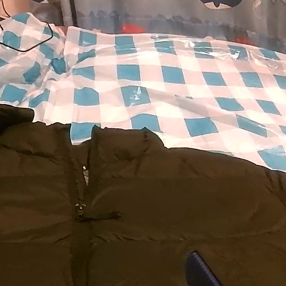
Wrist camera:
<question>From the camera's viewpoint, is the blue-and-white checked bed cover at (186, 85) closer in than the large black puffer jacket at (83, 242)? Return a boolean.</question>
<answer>False</answer>
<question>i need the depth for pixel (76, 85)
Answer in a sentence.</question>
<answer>Its depth is about 0.571 m.</answer>
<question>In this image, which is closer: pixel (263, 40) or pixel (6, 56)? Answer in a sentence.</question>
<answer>It's pixel (6, 56).</answer>
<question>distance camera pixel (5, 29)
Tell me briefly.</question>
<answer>0.575 m, roughly.</answer>
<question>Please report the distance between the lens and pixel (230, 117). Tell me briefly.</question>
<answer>Approximately 0.501 m.</answer>
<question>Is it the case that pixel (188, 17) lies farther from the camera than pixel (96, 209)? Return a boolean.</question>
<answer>True</answer>
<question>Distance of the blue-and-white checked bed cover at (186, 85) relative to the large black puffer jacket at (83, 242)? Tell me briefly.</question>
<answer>0.495 m</answer>
